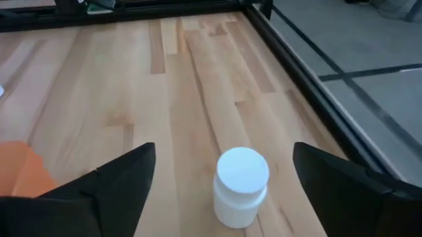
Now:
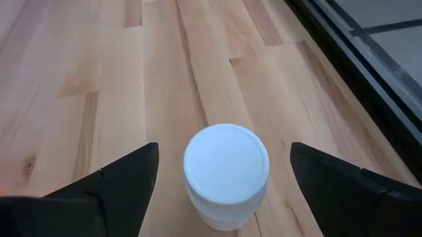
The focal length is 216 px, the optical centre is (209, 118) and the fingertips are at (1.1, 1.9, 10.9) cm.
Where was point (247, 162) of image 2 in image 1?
[255, 170]
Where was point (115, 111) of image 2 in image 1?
[148, 139]
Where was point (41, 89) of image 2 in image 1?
[88, 120]
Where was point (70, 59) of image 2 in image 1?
[109, 97]
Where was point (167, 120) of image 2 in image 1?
[188, 147]
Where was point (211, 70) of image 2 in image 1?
[221, 110]
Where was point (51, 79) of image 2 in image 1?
[95, 113]
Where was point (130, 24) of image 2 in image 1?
[155, 71]
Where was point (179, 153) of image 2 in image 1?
[198, 172]
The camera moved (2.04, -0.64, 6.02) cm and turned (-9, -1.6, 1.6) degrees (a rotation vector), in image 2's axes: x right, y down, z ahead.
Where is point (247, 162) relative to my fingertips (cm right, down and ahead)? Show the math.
In image 1: (255, 170)
Lens distortion: small
With the camera's turn undone = (255, 170) rotated by (9, 1.6, -1.6) degrees = (261, 134)
Shift in y = 134 - 162 = -28 px
Pixels from centre = 134 - 118 = 16 px
Depth = (focal length * move down - pixels from centre * move ahead) / shift = (216 * (-0.64) - 16 * 6.02) / (-28) = (-138.24 - 96.32) / (-28) = -234.56 / (-28) = 8.4 cm
Right of the camera = (x - centre x) * depth / focal length = (247 - 209) * 8.4 / 216 = 1.5 cm
Down from the camera = (y - centre y) * depth / focal length = (162 - 118) * 8.4 / 216 = 1.7 cm
From the fingertips = (right, down, depth) - fingertips = (1.5, 1.7, 8.4) - (1.1, 1.9, 10.9) = (0.4, -0.2, -2.5) cm
Is that point where the fingertips would close? maybe
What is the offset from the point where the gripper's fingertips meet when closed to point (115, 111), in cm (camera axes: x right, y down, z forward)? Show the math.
In image 1: (148, 139)
Lens distortion: small
With the camera's turn undone = (148, 139) rotated by (9, 1.6, -1.6) degrees = (155, 107)
Shift in x = 155 - 115 = 40 px
Pixels from centre = 155 - 209 = -54 px
Depth = (focal length * move right - pixels from centre * move ahead) / shift = (216 * 2.04 - (-54) * 6.02) / 40 = (440.64 - (-325.08)) / 40 = 765.72 / 40 = 19.1 cm
Right of the camera = (x - centre x) * depth / focal length = (115 - 209) * 19.1 / 216 = -8.3 cm
Down from the camera = (y - centre y) * depth / focal length = (111 - 118) * 19.1 / 216 = -0.6 cm
From the fingertips = (right, down, depth) - fingertips = (-8.3, -0.6, 19.1) - (1.1, 1.9, 10.9) = (-9.4, -2.5, 8.2) cm
Is that point where the fingertips would close? no
